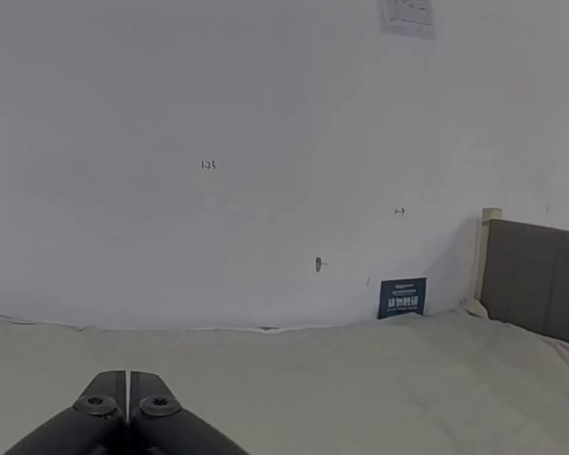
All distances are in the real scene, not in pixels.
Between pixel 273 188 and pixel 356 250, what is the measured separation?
0.326 meters

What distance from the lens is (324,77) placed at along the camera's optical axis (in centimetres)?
120.9

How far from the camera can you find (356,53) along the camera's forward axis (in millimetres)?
1231

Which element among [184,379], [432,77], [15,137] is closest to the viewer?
[184,379]

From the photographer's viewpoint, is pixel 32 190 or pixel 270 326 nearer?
pixel 32 190

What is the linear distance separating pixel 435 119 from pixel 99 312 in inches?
47.27

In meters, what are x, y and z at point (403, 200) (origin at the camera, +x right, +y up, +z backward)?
(0.380, 0.076, -1.329)

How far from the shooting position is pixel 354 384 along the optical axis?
87.0 centimetres

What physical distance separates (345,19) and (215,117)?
1.713 feet

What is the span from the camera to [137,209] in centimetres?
109.8

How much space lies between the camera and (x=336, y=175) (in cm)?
125.3

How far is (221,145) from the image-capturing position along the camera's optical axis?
1144mm

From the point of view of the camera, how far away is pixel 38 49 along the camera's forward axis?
0.957 metres

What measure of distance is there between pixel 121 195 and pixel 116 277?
0.774ft

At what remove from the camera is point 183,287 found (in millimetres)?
1159

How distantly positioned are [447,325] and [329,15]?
3.218ft

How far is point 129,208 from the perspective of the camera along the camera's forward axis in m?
1.091

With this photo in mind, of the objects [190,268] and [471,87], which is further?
[471,87]

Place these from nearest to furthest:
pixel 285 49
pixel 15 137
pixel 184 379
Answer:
pixel 184 379 → pixel 15 137 → pixel 285 49

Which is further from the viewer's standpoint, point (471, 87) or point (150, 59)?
point (471, 87)

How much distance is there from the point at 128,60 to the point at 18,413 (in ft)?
3.051

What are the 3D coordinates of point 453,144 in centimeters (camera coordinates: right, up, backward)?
(58.3, 25.8, -136.6)

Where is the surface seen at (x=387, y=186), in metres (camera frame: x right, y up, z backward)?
(0.323, 0.120, -1.306)
